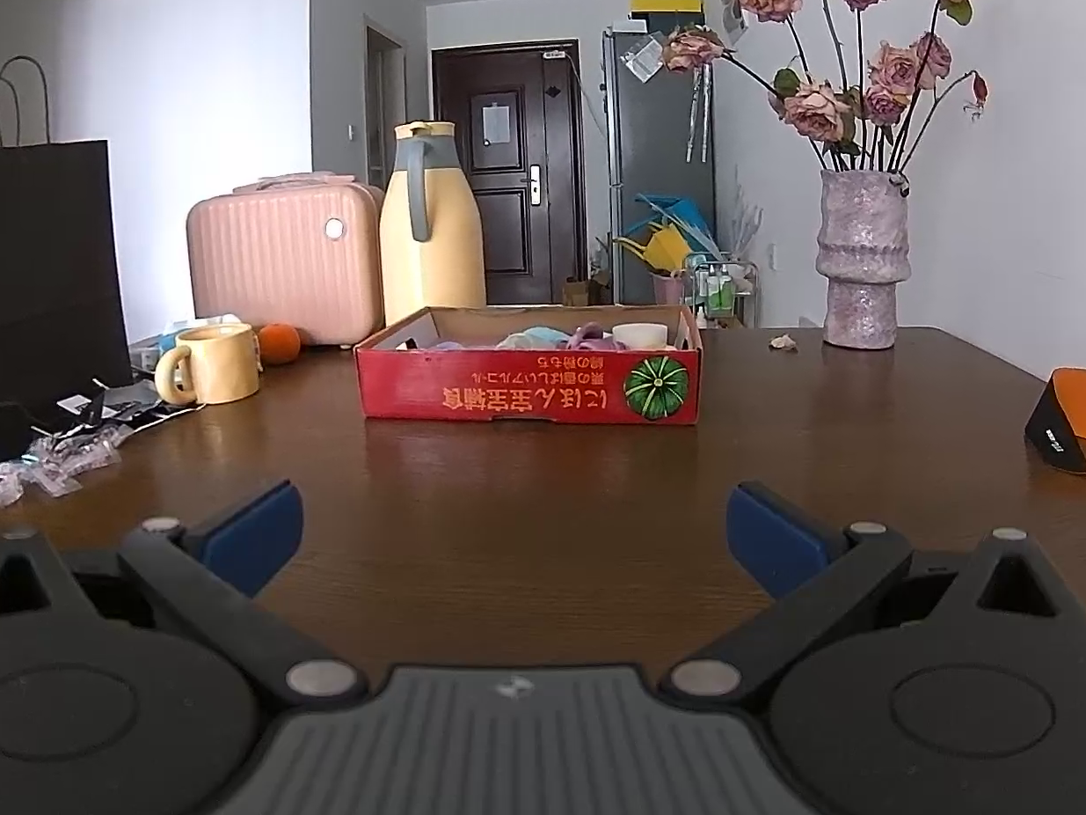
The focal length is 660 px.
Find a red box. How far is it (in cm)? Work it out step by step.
Pixel: (410, 381)
Edge pixels: (356, 366), (700, 366)
Size in pixels = 700 − 356 = 344 px
Real size ≈ 32.3 cm
Depth = focal length × real size / size in pixels = 660 × 32.3 / 344 = 62.0 cm
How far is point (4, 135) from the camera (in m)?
3.20
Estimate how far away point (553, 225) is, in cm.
516.5
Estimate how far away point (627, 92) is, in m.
3.25
